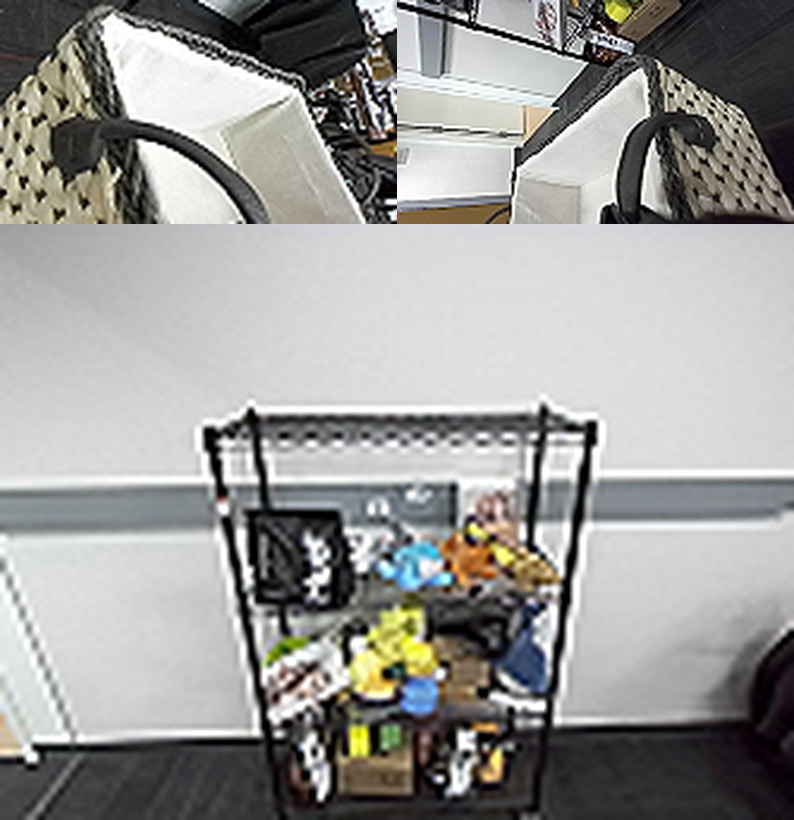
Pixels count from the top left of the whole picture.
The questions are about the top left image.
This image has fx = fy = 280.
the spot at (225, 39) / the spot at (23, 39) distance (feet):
4.8
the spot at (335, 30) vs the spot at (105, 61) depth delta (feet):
4.1
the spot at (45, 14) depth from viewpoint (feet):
3.7
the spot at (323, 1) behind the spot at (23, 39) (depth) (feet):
1.5
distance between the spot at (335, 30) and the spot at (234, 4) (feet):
2.4
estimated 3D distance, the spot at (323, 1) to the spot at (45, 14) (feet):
4.4
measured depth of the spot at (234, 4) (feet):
6.3
